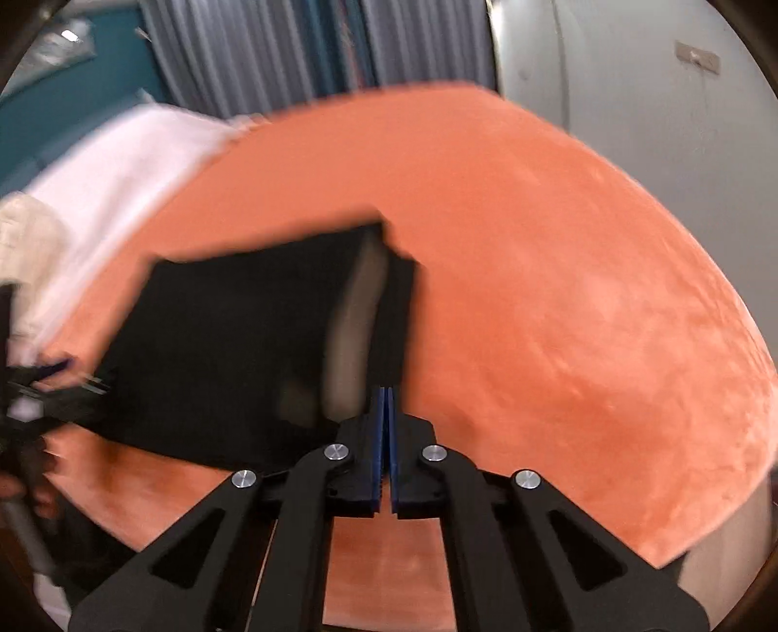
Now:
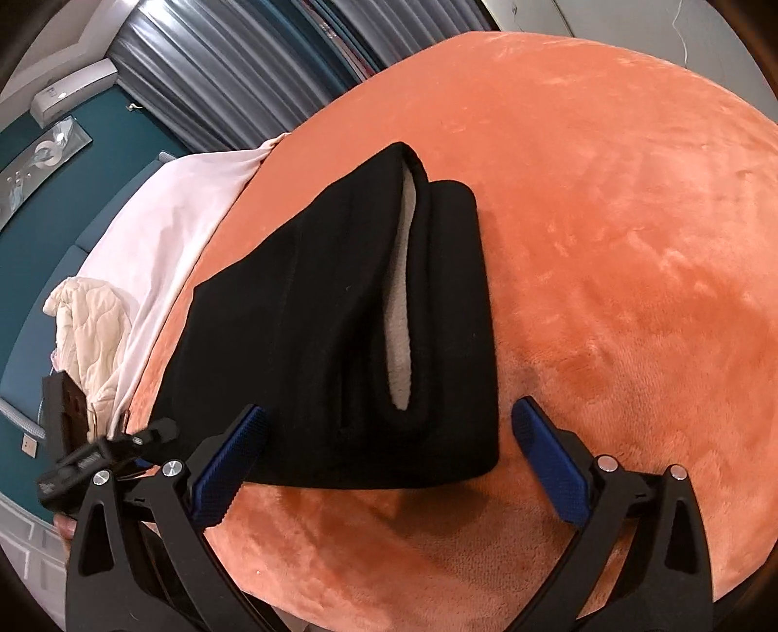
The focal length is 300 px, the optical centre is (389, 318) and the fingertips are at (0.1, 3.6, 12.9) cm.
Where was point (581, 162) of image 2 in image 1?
[518, 267]
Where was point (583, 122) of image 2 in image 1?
[535, 228]
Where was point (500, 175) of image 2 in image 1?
[447, 258]
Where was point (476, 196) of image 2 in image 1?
[422, 271]
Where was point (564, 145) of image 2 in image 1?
[510, 246]
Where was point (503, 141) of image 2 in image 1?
[461, 225]
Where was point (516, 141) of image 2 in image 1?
[472, 229]
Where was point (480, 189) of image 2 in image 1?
[427, 266]
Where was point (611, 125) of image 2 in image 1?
[556, 238]
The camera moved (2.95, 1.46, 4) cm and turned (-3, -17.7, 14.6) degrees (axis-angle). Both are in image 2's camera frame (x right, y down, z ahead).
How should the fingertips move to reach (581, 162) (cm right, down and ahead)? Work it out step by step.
In image 1: (518, 267)
Lens distortion: too large to triangulate
Depth ≈ 14.2 cm
Right of the camera ≈ 12.2 cm
Down from the camera ≈ -9.9 cm
From the fingertips = (right, down, depth) - fingertips = (12.2, -9.9, 14.2) - (0.1, 3.6, 12.9) = (12.1, -13.5, 1.3) cm
Would the fingertips close on that exact spot? no
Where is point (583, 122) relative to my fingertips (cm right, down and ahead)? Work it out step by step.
In image 1: (535, 228)
Lens distortion: too large to triangulate
Depth ≈ 15.9 cm
Right of the camera ≈ 15.2 cm
Down from the camera ≈ -15.3 cm
From the fingertips = (right, down, depth) - fingertips = (15.2, -15.3, 15.9) - (0.1, 3.6, 12.9) = (15.1, -18.9, 3.0) cm
Would the fingertips close on that exact spot? no
